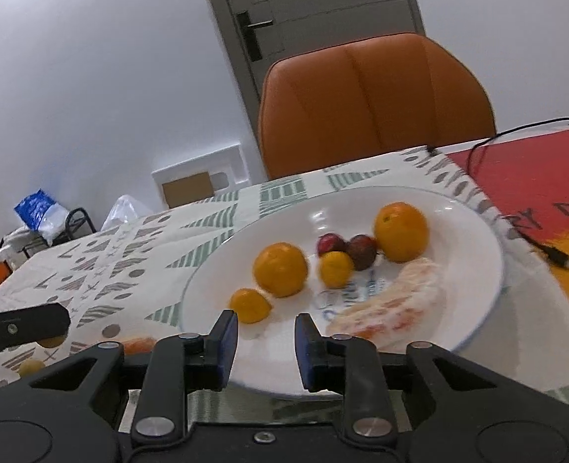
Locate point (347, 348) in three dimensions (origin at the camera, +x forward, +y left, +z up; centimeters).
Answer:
(9.1, -1.6, -3.0)

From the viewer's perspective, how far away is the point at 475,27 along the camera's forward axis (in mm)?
999

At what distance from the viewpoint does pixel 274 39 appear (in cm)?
146.2

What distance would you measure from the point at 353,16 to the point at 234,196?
133.2 cm

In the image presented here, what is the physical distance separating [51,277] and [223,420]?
0.386 metres

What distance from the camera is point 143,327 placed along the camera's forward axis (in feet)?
0.911

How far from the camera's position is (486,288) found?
0.172 m

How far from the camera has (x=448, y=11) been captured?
113.2 cm

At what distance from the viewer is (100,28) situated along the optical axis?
1.398 m

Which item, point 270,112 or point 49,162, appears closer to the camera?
point 270,112

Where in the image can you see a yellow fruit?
(31,368)

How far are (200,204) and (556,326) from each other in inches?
17.42

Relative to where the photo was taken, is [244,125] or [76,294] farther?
[244,125]

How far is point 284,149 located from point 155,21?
1243 millimetres

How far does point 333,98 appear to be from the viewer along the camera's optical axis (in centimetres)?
69.3

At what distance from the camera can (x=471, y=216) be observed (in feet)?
0.749

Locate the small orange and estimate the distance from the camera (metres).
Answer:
(336, 269), 0.251 metres

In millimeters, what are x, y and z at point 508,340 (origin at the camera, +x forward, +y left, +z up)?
(174, -126, -60)

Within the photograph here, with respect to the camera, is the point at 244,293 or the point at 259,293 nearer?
the point at 244,293
